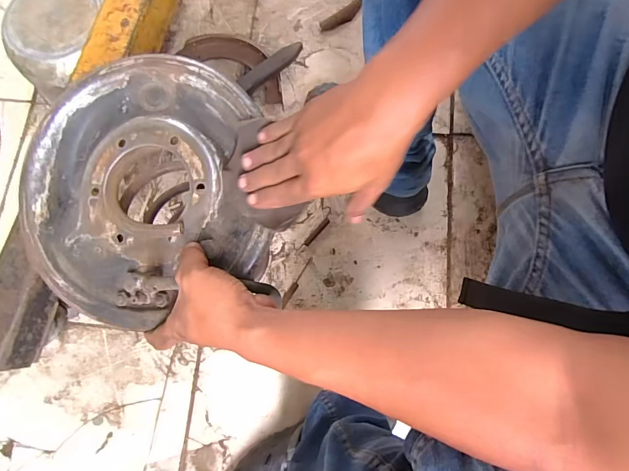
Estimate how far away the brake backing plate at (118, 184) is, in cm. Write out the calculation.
Edges: (146, 54), (146, 330)
Physical size ≈ 27.5 cm
Size in pixels = 330 − 54 = 276 px
Focal length ≈ 380 px
Depth = focal length × physical size ÷ size in pixels = 380 × 27.5 ÷ 276 = 37.9 cm
